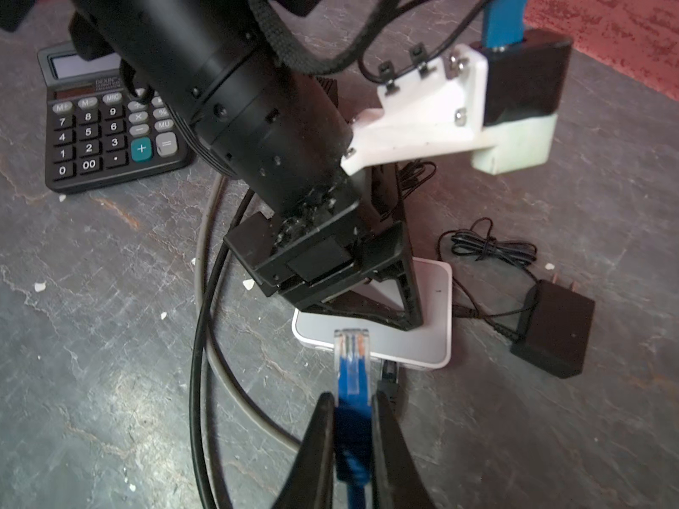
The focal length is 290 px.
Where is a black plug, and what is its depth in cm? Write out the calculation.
Pixel: (554, 325)
Edges: (543, 369), (567, 289)
Span in pixels = √((567 - 543)² + (369 - 289)²) = 84 px
Actual span ≈ 5.3 cm
Distance from the camera = focal length × actual span / span in pixels = 290 × 5.3 / 84 = 18.3 cm
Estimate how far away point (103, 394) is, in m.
0.188
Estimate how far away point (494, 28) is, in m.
0.109
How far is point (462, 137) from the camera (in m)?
0.118
